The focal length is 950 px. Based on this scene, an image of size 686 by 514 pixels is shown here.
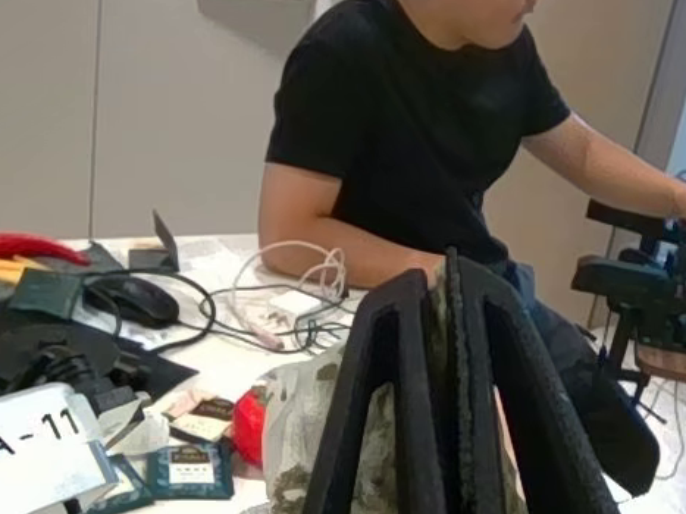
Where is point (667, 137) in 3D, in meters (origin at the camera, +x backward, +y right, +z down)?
(-3.185, 1.090, -0.398)

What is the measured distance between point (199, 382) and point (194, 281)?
0.789ft

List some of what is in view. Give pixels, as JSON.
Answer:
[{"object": "tea bag", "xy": [379, 492]}]

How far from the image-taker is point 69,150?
2.267 meters

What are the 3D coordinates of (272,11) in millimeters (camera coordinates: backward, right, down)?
(-2393, -176, -605)

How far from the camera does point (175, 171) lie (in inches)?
94.76

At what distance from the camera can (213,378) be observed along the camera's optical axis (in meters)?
1.016

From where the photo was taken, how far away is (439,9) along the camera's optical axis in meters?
1.213

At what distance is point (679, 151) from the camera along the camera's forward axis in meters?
3.353

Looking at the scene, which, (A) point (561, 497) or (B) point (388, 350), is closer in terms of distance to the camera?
(A) point (561, 497)

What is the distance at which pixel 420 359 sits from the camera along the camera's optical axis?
0.106 m

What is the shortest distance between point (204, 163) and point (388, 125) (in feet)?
4.084

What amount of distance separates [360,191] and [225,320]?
0.288 metres

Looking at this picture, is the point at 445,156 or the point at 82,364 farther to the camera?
the point at 445,156

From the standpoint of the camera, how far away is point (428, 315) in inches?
4.64

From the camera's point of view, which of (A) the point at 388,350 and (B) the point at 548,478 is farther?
(A) the point at 388,350

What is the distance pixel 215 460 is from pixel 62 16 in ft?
5.212

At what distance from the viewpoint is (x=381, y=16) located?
1255 mm
